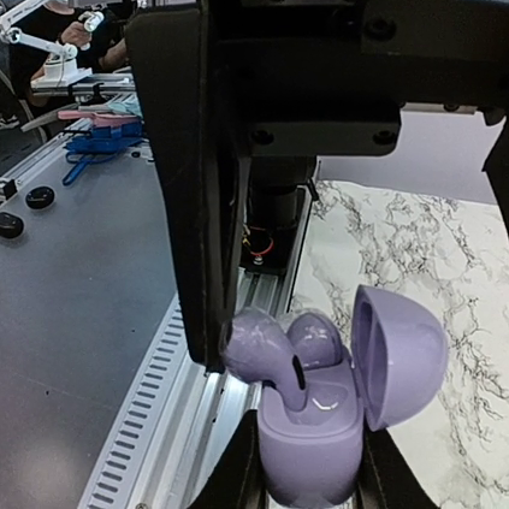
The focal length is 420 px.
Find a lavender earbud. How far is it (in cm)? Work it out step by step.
Position in the image: (258, 351)
Edge pixels: (224, 329), (304, 377)
Size in the image = sqrt((304 - 224)**2 + (377 - 329)**2) = 93 px
Real size ~ 1.9 cm
Depth = focal length * real size / size in the image = 420 * 1.9 / 93 = 8.6 cm
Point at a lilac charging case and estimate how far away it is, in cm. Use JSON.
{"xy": [311, 448], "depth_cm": 6.3}
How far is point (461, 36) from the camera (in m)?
0.09
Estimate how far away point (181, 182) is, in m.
0.08
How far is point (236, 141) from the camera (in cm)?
11.1
